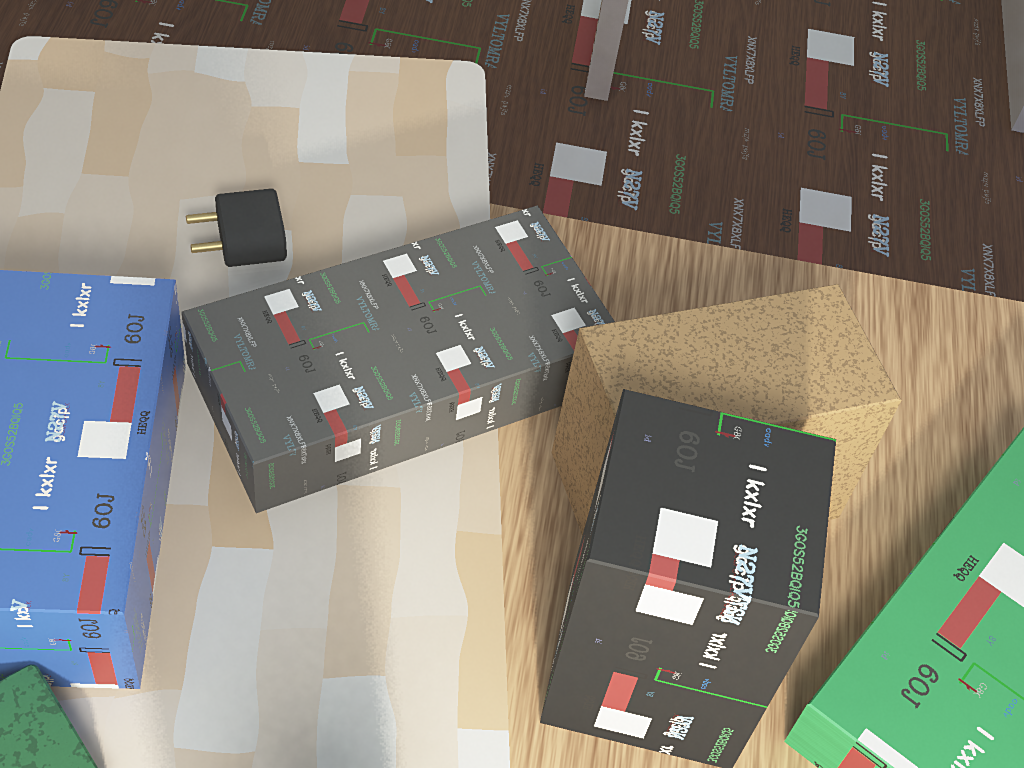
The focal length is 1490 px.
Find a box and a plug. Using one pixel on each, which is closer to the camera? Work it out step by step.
Box: at (691, 579), depth ≈ 49.1 cm
Plug: at (245, 228), depth ≈ 70.6 cm
Comparison: 49.1 < 70.6
Closer: box
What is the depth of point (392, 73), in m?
0.811
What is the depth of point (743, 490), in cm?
51.5
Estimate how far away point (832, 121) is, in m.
2.013
